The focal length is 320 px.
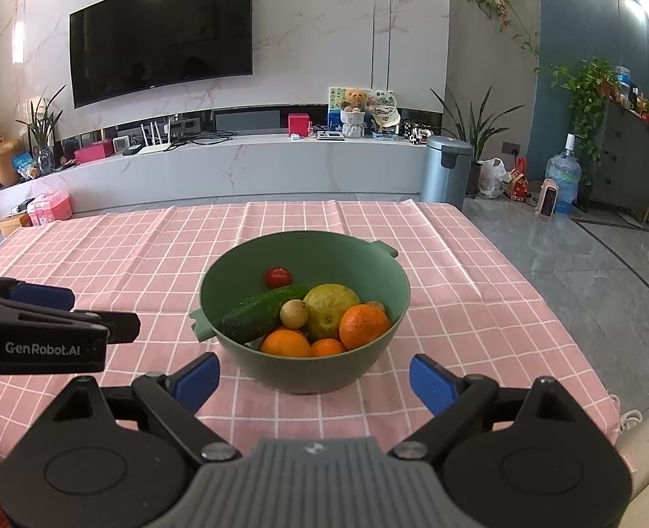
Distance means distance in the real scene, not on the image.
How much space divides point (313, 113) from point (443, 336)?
6.005ft

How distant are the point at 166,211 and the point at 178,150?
1219 mm

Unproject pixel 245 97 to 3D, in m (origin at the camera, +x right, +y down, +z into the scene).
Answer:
(-0.467, -1.000, 1.739)

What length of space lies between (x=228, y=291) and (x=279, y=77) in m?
1.78

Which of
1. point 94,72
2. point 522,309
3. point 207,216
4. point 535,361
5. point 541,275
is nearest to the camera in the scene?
point 535,361

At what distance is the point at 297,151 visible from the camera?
1702 millimetres

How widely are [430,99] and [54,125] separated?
2.58 m

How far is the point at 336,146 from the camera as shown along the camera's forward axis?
1707 millimetres

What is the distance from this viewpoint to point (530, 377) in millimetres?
289

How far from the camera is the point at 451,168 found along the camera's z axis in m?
1.47

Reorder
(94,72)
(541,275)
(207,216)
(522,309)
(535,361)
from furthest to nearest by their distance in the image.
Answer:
(94,72) → (541,275) → (207,216) → (522,309) → (535,361)

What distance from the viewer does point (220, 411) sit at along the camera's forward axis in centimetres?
26.0

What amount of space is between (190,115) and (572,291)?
2254 millimetres

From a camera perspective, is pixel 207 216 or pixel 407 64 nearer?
pixel 207 216

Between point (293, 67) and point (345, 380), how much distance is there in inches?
74.52

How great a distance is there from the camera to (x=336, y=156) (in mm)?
1739

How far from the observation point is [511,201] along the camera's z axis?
193.8 centimetres

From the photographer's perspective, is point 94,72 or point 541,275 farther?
point 94,72

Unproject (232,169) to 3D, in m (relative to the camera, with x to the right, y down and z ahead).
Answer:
(-0.507, -0.526, 1.716)

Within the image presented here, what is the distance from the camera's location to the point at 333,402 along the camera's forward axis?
0.28 meters

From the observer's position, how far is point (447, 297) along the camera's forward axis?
0.41 meters

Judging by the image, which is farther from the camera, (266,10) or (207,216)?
(266,10)

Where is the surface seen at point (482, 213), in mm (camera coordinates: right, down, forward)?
(909, -297, 1718)
